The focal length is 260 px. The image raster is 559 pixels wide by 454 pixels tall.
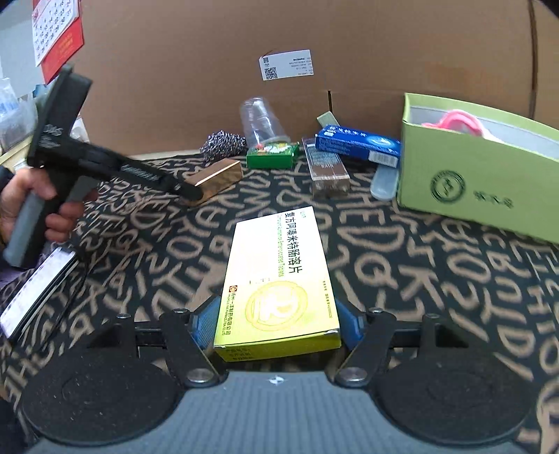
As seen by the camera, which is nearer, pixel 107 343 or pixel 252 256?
pixel 107 343

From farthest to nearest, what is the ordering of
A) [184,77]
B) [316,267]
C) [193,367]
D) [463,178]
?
[184,77] → [463,178] → [316,267] → [193,367]

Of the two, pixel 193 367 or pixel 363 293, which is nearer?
pixel 193 367

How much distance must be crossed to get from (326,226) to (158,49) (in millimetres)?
443

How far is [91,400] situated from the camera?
0.04 m

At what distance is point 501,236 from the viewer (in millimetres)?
185

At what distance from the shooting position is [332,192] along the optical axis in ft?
0.87

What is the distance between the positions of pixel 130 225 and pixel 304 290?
0.817 feet

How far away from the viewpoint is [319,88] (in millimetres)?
335

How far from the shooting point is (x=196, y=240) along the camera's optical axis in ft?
0.78

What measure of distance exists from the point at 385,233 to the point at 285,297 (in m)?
0.13

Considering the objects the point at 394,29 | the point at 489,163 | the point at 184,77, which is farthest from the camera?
the point at 184,77

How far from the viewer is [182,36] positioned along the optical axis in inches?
12.67

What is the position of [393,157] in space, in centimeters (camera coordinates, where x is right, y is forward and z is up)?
(13.4, 27.3, 9.4)

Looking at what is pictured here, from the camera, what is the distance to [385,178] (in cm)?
27.3

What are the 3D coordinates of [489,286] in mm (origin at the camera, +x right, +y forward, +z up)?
(163, 150, -38)

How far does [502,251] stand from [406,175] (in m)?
0.12

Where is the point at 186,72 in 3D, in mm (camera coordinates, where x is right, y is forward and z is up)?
(-162, 370, 290)

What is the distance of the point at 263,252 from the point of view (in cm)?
15.9

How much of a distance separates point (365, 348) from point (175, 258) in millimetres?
196

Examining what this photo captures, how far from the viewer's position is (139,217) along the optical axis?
0.958 ft

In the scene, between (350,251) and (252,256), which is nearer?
(252,256)

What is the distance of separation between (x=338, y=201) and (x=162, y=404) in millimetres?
245
